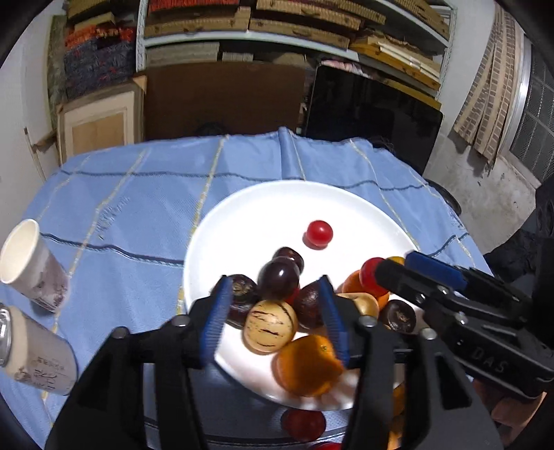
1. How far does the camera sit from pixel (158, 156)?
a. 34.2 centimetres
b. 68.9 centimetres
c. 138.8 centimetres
a.
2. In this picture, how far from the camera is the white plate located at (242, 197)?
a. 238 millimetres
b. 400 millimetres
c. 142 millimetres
a.
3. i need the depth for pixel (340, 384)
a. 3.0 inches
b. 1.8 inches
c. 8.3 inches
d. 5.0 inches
d.
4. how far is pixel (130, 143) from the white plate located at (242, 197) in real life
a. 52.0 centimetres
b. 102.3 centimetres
b.
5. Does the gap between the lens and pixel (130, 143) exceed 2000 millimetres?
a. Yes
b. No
b.
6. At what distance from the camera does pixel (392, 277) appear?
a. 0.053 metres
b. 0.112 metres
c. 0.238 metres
b.
